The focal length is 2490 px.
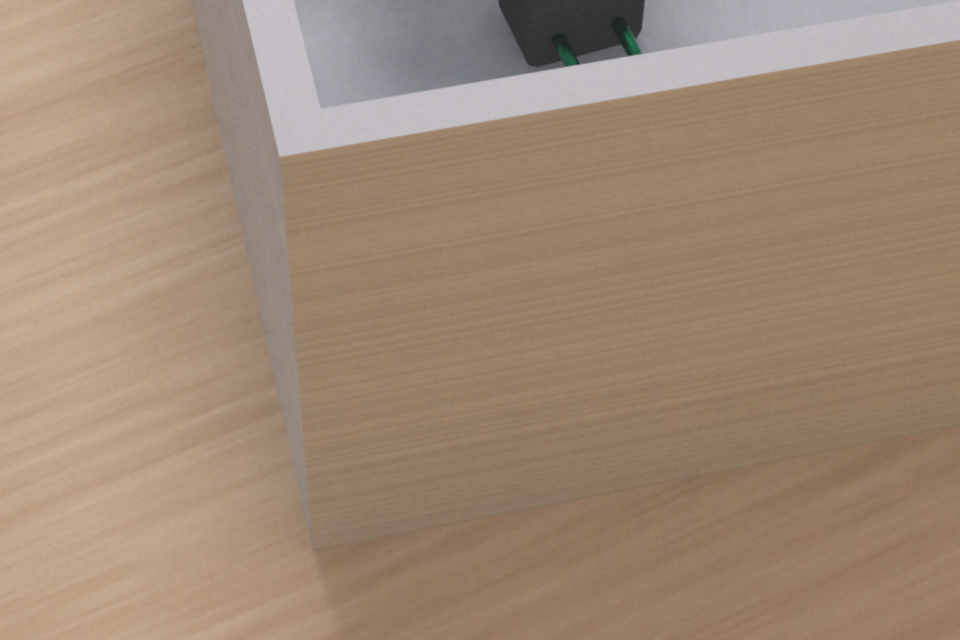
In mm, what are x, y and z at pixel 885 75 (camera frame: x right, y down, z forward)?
(89, -54, 548)

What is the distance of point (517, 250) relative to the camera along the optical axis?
0.57 meters

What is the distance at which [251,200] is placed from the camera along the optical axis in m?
0.65

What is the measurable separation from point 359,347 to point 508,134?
3.11 inches

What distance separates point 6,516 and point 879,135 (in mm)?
258

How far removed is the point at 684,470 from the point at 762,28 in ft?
0.53

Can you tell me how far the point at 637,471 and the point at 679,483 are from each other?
0.01 metres

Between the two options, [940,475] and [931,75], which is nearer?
[931,75]

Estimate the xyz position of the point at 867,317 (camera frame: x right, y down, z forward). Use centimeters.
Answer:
(9.8, -0.1, 63.0)

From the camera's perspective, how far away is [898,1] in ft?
2.53

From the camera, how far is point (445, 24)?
763 millimetres

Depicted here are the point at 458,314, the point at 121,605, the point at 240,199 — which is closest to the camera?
the point at 458,314

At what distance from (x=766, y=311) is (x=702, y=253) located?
0.04 meters

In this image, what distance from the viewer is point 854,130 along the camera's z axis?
1.843 feet

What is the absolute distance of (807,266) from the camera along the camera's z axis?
23.77 inches

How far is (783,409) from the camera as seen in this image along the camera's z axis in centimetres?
65.8

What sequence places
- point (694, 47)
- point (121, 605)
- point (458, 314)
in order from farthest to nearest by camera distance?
point (121, 605) → point (458, 314) → point (694, 47)

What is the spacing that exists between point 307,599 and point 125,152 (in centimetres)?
16.0

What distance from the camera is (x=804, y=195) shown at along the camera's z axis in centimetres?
57.8

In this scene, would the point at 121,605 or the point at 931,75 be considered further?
the point at 121,605

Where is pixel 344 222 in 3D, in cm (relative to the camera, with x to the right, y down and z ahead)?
(-3.0, -2.1, 54.6)

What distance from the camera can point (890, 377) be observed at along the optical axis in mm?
657
